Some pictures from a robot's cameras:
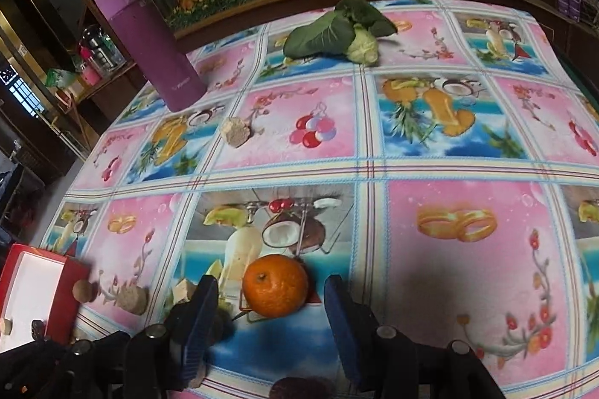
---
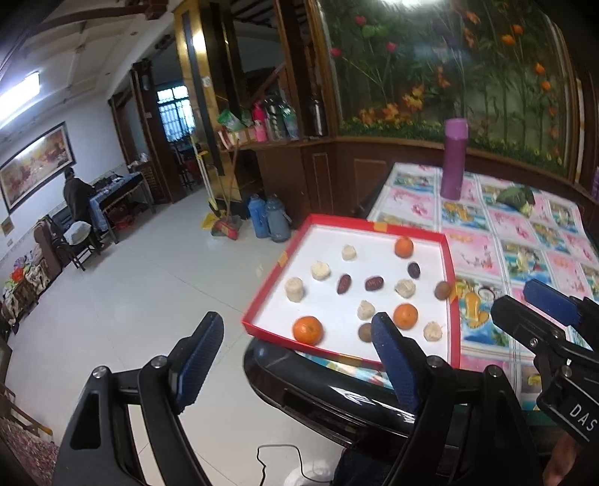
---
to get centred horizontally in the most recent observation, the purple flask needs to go left.
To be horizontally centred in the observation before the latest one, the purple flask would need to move right.
